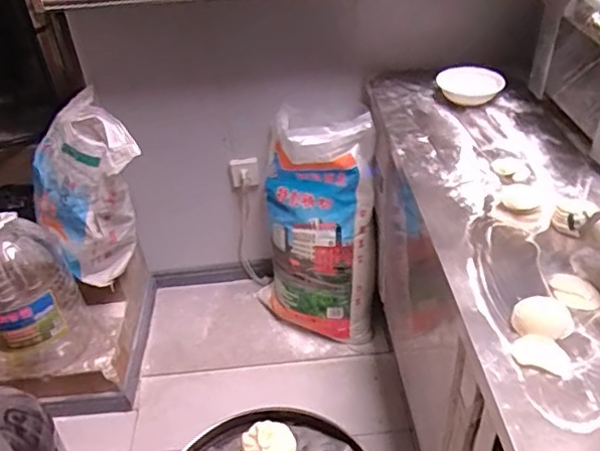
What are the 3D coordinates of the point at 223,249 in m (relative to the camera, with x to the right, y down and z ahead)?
(-0.276, 0.086, 2.067)

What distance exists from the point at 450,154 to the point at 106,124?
853 mm

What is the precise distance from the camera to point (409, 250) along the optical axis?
5.638ft

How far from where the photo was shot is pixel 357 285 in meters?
1.784

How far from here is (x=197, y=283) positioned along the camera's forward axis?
7.097ft

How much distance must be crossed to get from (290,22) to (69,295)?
102.7 cm

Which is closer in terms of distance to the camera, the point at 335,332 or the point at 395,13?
the point at 395,13

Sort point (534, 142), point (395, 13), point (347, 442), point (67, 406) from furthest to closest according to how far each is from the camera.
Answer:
point (67, 406), point (395, 13), point (534, 142), point (347, 442)

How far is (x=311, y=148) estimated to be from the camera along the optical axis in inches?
61.39

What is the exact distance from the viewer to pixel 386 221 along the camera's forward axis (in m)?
1.685

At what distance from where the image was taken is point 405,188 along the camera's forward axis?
161.8 centimetres

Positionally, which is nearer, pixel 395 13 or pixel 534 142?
pixel 534 142

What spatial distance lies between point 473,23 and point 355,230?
2.152 feet

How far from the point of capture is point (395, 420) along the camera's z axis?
1.714 meters

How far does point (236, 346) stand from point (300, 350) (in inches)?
8.68

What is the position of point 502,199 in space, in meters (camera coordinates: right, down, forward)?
(0.402, -0.051, 1.127)

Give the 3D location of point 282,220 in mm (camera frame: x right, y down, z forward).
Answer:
(-56, -14, 1804)

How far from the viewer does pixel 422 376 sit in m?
1.809

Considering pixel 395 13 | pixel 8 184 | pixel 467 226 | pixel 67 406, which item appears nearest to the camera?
pixel 467 226

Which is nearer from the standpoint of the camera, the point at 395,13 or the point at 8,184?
the point at 395,13

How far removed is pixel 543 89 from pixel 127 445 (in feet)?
5.094

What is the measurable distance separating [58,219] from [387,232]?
93.5cm

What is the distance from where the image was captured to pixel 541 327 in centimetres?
86.0
